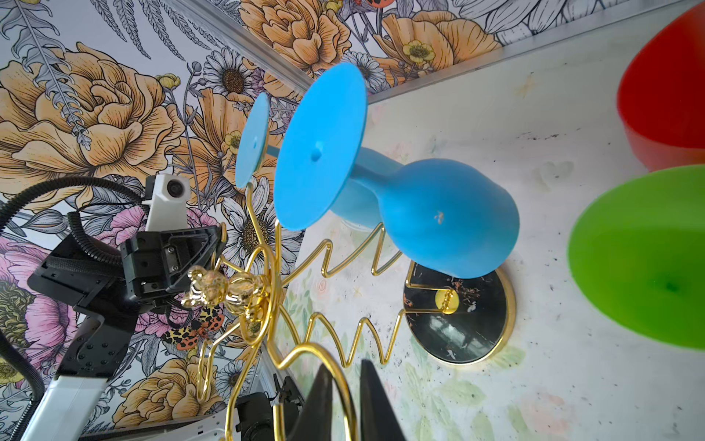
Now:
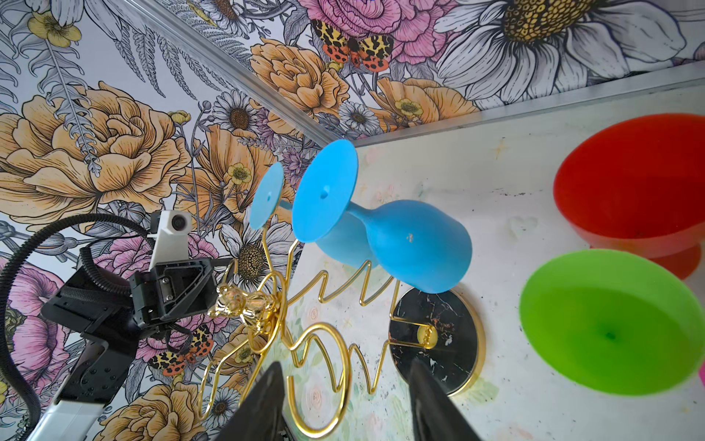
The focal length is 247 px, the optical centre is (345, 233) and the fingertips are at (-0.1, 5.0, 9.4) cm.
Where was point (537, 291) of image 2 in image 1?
[586, 235]
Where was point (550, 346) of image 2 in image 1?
[605, 298]
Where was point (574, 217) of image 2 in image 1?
[642, 129]
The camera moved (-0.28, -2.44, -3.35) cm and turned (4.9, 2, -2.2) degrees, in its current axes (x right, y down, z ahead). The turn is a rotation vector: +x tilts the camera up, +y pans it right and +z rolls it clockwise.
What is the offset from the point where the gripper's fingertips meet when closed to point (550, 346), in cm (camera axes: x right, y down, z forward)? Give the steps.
In image 1: (605, 298)
Lens distortion: small
With the camera's turn undone = (605, 298) rotated by (-4.9, -2, 2.2) degrees = (591, 328)
Disparity in x = 591 − 550 = 41 px
Pixels from centre = 591 − 345 = 246 px
Depth = (focal length × move right − pixels from centre × move ahead) ÷ disparity = (247 × (-0.28) − 246 × (-3.35)) ÷ 41 = (-69.16 − (-824.1)) ÷ 41 = 754.94 ÷ 41 = 18.4 cm
Right of the camera ≈ 15.3 cm
Down from the camera ≈ 7.9 cm
Offset = (right, down, depth) − fingertips = (15.3, 7.9, 18.4) − (-0.1, 5.0, 9.4) = (15.4, 2.9, 9.0) cm
Would the fingertips close on that exact spot? no
